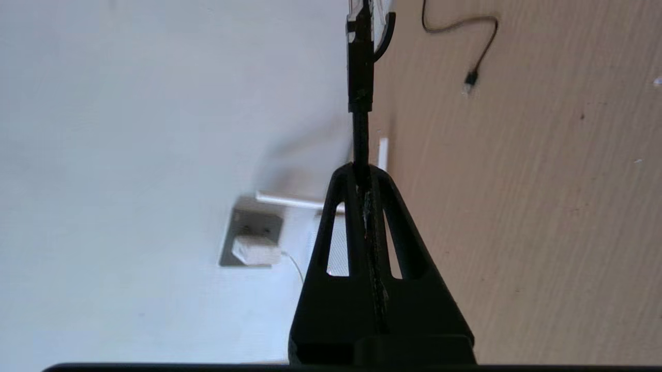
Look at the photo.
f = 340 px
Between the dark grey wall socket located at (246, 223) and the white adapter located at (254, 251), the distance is 4.3 centimetres.
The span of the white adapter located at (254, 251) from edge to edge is 4.4 centimetres.
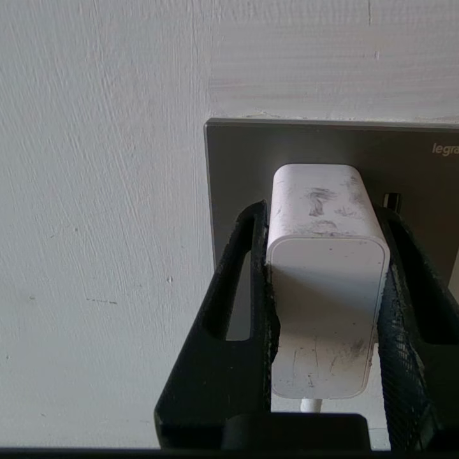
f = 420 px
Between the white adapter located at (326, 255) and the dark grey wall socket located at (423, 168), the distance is 5.8 centimetres.
